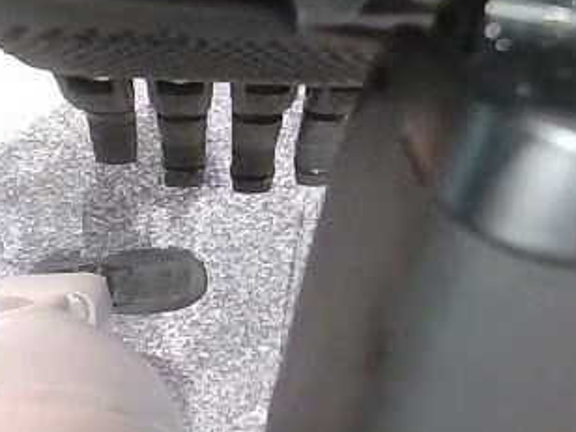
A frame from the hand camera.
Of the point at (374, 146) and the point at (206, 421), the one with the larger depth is the point at (206, 421).
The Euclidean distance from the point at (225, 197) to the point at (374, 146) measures 23.2 inches.
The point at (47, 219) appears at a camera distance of 23.1 inches.
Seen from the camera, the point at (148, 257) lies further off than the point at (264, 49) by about 20.8 inches.
